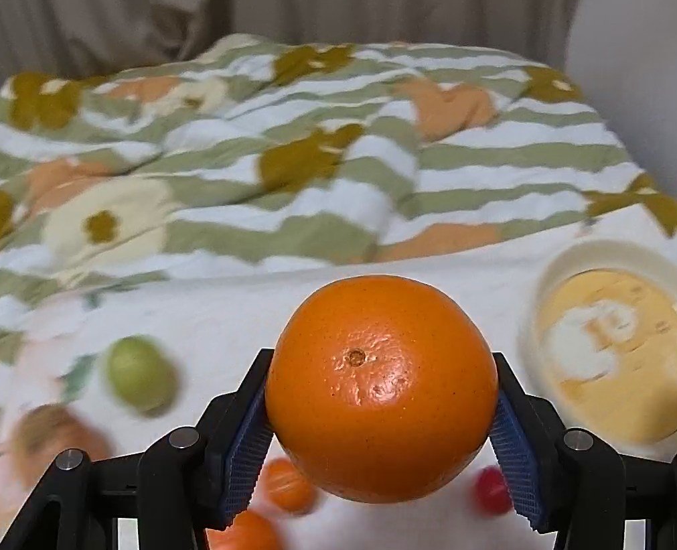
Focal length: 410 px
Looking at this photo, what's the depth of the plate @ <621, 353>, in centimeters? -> Around 26.5 centimeters
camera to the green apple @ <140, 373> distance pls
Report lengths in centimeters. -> Around 25.2 centimeters
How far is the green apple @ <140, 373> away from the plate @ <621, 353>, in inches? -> Around 14.0 inches
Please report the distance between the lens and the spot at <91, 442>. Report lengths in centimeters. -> Around 22.8 centimeters
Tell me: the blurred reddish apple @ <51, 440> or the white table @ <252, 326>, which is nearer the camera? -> The blurred reddish apple
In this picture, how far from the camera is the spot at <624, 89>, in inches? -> Around 32.5 inches
